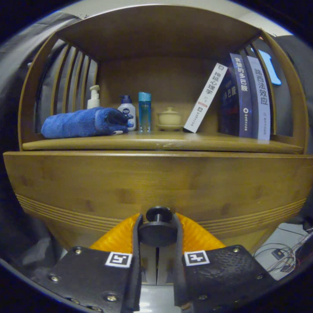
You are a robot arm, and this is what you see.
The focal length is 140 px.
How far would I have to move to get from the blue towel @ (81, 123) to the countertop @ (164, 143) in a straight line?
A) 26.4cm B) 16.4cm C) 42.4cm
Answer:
B
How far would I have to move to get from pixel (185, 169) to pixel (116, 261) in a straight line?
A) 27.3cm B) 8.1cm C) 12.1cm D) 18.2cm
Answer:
C
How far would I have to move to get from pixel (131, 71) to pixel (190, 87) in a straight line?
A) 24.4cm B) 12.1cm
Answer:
A
